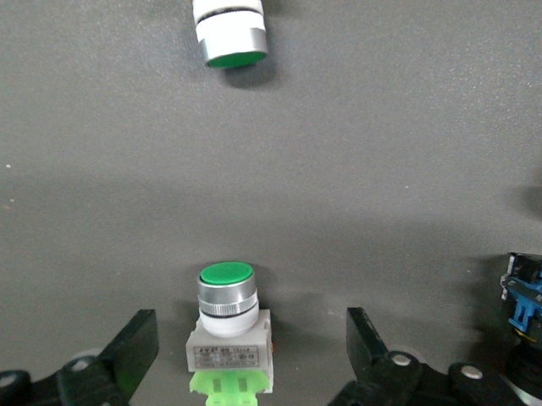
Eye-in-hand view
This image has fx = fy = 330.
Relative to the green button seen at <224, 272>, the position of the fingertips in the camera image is lower.
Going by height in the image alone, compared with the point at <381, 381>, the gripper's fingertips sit higher.
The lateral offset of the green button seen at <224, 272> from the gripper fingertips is 1.2 centimeters to the left.
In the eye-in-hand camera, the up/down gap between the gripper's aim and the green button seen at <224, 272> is 3.2 centimeters up.
